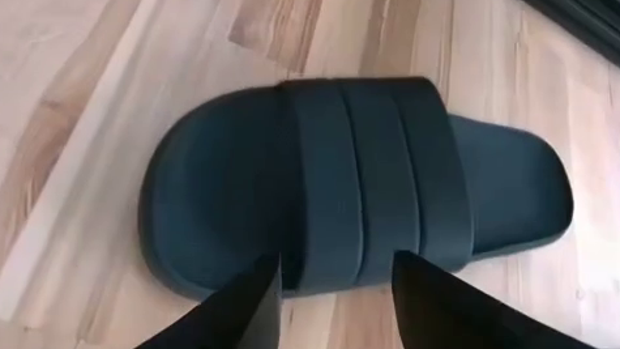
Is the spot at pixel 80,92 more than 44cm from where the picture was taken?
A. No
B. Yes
A
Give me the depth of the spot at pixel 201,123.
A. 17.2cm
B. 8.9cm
A
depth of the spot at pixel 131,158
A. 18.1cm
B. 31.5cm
A
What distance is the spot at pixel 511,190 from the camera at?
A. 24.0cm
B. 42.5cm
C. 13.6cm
A
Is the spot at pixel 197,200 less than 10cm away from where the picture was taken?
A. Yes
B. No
B
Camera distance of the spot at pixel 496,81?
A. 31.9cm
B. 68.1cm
A
